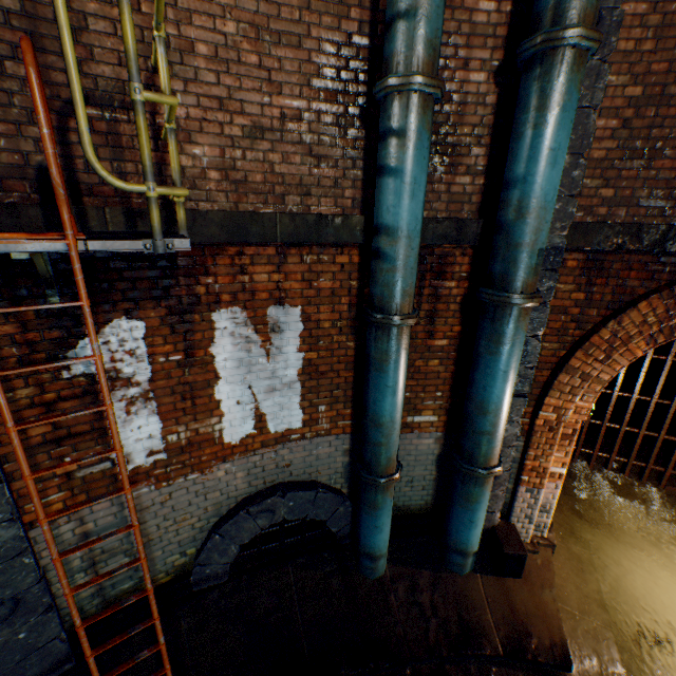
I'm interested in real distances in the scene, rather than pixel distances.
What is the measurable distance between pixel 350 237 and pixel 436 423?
277 cm

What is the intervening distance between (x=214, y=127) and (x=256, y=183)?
535 millimetres

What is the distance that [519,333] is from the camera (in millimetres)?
3580

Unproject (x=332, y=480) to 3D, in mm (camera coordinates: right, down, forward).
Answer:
(-80, 1964, 4672)

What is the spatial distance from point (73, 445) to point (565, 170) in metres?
5.44

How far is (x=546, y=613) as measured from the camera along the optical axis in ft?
14.4

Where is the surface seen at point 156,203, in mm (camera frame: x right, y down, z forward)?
(-1037, -771, 1936)

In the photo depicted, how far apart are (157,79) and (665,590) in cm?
891

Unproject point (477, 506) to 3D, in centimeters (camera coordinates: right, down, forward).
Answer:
(180, 216, 434)

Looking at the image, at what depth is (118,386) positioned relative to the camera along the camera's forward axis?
125 inches

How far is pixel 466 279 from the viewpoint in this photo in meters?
3.98

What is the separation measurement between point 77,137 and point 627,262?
5.38 m

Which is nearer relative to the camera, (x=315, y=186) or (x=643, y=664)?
(x=315, y=186)

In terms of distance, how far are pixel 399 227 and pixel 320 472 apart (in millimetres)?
3290

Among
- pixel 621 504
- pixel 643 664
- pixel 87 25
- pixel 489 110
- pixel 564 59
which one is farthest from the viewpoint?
pixel 621 504

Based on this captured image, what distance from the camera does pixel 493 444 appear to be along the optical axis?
404cm

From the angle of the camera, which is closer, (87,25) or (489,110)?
(87,25)

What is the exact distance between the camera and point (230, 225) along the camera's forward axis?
312cm

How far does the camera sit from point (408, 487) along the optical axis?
4961 millimetres

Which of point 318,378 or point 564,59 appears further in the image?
point 318,378

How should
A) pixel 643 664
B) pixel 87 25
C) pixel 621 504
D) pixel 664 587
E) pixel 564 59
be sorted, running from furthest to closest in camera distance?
1. pixel 621 504
2. pixel 664 587
3. pixel 643 664
4. pixel 564 59
5. pixel 87 25

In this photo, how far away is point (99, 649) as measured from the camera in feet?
7.97

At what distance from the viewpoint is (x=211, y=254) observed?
3.23 m
